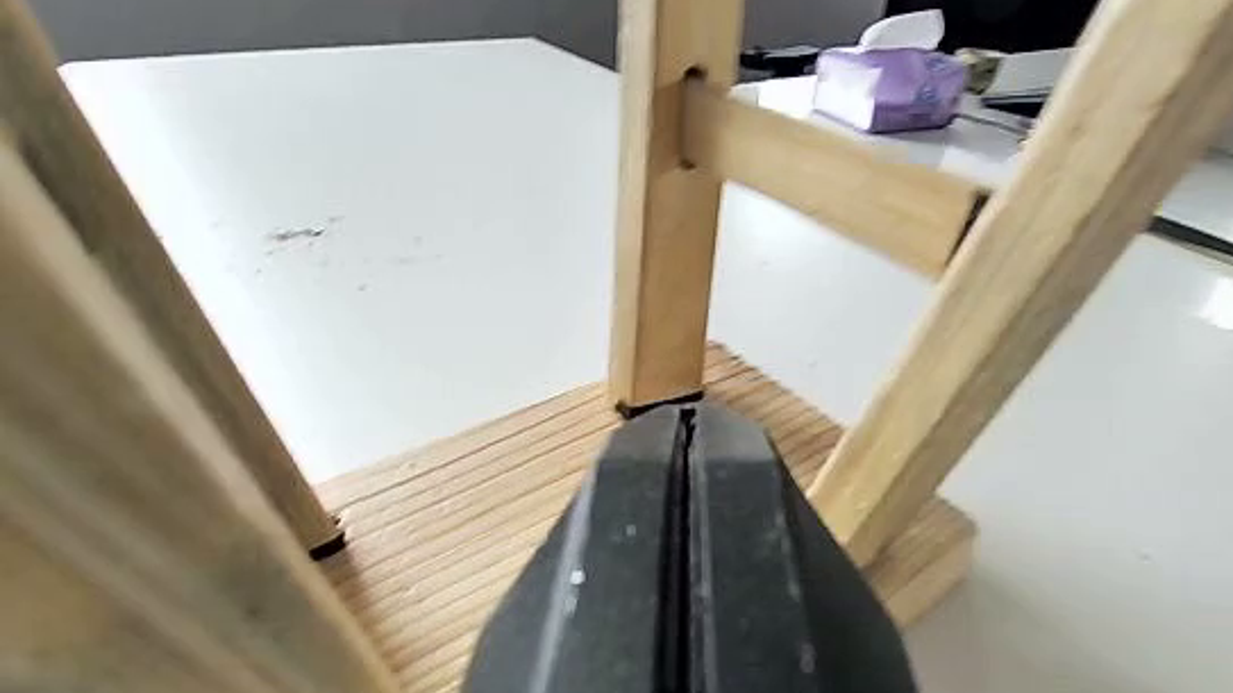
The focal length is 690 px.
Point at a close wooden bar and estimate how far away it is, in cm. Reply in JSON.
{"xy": [1188, 21], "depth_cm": 10.5}
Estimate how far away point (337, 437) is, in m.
0.266
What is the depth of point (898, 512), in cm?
18.1
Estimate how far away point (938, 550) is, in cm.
21.7
